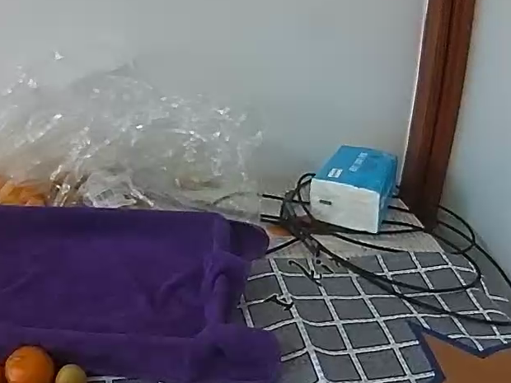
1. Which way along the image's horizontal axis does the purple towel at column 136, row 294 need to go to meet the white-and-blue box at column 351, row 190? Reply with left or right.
right
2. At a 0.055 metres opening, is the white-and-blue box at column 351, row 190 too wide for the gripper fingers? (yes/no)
Yes.
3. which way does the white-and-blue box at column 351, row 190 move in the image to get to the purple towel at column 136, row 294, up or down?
down
